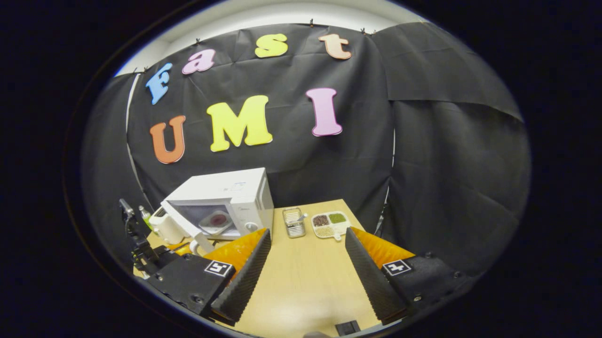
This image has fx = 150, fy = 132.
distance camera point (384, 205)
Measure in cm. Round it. Approximately 104 centimetres.
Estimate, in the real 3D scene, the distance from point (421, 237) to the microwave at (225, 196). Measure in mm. Approximately 1077 millimetres.
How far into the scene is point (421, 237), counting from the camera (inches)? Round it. Approximately 25 inches.
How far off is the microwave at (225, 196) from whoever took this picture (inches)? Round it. Approximately 18 inches.
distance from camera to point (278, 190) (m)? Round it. Approximately 0.88 metres.
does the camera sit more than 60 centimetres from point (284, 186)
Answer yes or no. Yes.
